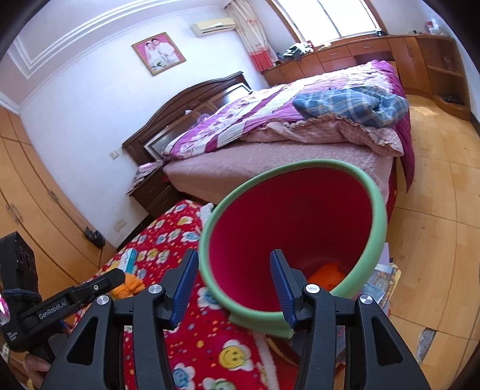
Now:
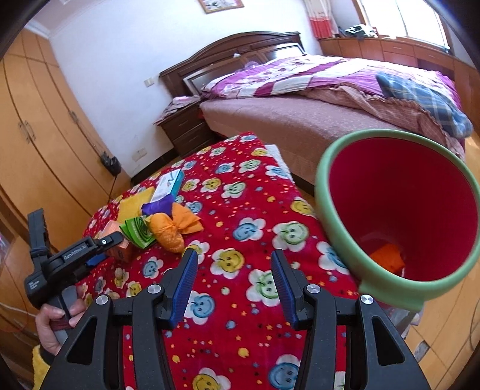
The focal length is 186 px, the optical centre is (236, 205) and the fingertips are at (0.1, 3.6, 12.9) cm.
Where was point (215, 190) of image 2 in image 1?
[153, 259]
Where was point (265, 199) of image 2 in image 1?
[177, 261]
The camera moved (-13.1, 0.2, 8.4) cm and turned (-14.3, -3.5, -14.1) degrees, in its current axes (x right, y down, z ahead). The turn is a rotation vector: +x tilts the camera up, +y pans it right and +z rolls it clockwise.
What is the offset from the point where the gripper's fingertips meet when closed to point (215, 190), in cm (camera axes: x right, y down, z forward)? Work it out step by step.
Same point in image 1: (153, 259)
Lens distortion: too large to triangulate
Estimated depth: about 30.0 cm
Right of the camera = (x - centre x) * depth / focal length = (215 - 236) * 30.0 / 186 = -3.4 cm
Down from the camera = (y - centre y) * depth / focal length = (190 - 205) * 30.0 / 186 = -2.4 cm
Offset = (right, down, depth) - fingertips = (-3.4, -2.4, 30.0) - (0.1, 3.6, 12.9) = (-3.5, -6.0, 17.1) cm
Between the fingers? no
